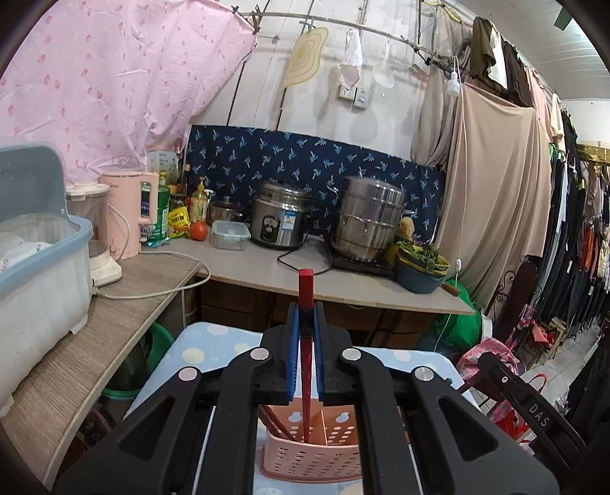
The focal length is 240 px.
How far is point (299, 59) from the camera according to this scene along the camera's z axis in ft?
2.90

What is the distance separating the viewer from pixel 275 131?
3.538 feet

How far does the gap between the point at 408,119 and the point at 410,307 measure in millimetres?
1121

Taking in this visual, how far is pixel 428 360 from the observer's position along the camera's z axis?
0.50m

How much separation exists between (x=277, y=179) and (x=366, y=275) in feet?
2.14

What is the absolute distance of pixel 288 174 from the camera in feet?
3.78

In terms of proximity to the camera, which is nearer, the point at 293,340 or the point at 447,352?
the point at 293,340

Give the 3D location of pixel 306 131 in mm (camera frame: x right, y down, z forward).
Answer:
(5, -637, 1185)

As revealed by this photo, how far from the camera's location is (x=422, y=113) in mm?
1127

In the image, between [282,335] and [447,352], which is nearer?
[282,335]

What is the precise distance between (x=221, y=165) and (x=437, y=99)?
1296 mm

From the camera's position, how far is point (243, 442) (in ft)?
0.13

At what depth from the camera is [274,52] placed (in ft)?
3.32

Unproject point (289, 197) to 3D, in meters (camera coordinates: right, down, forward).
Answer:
(-0.063, -0.198, 0.920)

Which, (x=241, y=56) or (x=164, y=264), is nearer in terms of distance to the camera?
(x=164, y=264)

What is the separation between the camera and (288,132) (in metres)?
1.08

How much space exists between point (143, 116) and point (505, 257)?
6.385 ft

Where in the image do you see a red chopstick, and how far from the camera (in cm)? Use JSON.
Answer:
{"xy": [306, 343], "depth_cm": 11.5}
